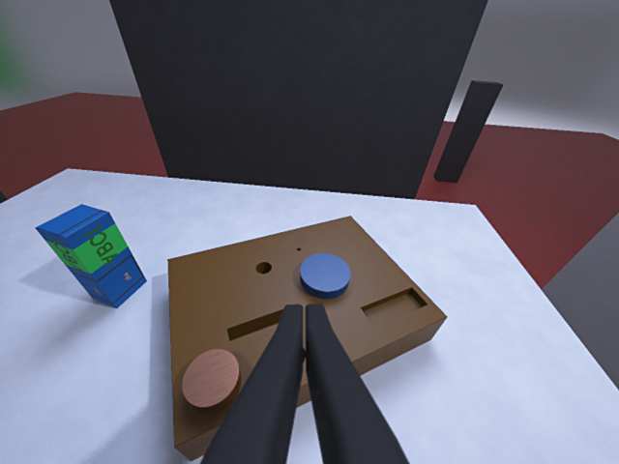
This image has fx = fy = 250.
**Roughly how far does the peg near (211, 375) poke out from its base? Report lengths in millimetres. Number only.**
13

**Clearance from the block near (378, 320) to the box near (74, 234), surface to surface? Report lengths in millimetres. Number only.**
33

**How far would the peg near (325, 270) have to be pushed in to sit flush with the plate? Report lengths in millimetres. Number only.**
11

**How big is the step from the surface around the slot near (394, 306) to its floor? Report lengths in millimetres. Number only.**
9

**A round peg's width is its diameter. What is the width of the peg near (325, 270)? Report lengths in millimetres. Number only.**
45

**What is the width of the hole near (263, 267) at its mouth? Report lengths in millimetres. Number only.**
15

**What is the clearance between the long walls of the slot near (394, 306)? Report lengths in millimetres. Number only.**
20

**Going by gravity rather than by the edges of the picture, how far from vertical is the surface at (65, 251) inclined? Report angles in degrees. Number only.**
0

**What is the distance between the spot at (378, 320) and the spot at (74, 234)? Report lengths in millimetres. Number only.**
246

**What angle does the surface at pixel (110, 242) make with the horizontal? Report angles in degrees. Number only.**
90

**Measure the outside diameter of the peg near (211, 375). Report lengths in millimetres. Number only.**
32

